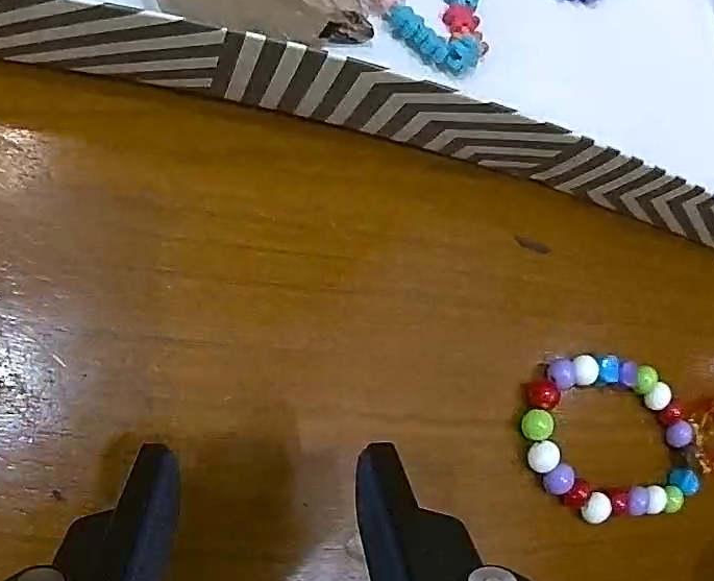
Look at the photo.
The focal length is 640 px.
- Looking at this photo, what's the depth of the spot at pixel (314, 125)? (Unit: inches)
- about 7.3 in
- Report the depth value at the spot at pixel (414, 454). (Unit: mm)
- about 172 mm
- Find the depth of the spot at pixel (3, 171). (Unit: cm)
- about 15.1 cm
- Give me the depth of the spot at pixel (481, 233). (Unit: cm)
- about 19.7 cm
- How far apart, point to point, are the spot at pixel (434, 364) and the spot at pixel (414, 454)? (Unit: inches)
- about 1.0 in
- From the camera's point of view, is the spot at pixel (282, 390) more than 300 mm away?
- no
